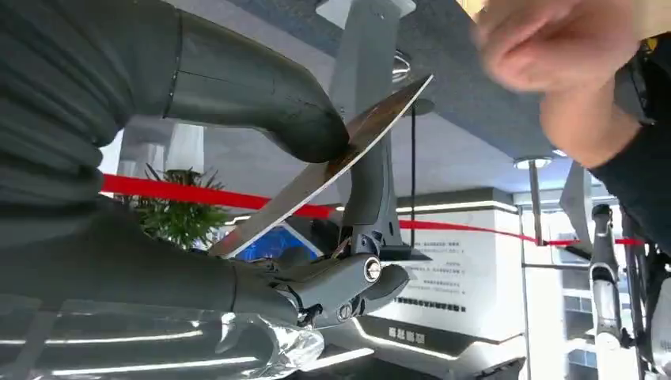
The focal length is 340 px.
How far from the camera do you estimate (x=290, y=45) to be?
178.6 cm

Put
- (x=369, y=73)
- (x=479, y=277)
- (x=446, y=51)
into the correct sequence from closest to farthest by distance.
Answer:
(x=369, y=73) < (x=446, y=51) < (x=479, y=277)

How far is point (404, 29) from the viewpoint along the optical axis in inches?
63.82

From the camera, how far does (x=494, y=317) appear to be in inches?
177.79

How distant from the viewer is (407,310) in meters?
5.379

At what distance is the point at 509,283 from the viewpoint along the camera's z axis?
4.730 metres

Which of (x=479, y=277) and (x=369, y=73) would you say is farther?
(x=479, y=277)

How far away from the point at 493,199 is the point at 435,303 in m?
1.756

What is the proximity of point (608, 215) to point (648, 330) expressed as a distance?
0.492 meters

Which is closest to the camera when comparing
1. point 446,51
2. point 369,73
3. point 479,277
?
point 369,73

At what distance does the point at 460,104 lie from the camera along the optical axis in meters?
2.430

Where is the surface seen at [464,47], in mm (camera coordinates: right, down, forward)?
(662, -744, 1751)

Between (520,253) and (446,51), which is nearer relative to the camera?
(446,51)

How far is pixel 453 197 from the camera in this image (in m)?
5.214

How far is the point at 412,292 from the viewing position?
212.52 inches

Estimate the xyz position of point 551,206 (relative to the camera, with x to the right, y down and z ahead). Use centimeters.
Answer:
(278.5, 17.9, 440.5)

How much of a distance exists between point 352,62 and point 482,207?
14.009ft

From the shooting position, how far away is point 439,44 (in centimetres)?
173.6

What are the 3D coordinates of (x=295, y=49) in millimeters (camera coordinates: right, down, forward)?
(-216, -761, 1817)

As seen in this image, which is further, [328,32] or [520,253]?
[520,253]

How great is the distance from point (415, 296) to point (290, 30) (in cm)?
465.3

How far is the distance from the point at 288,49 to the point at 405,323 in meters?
4.727

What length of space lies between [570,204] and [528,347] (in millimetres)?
2824
